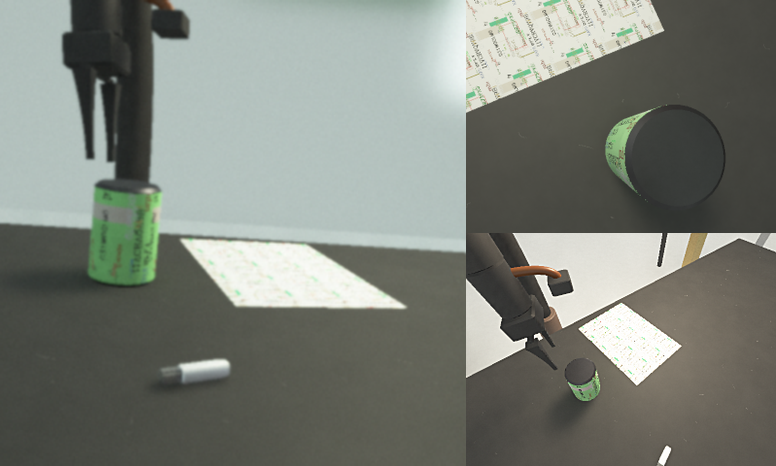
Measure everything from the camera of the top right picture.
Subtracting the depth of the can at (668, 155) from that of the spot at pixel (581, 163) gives 9.6 cm.
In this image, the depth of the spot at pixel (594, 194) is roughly 27.0 cm.
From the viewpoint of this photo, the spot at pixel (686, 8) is 30.9 cm away.
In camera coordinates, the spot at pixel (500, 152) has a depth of 25.5 cm.
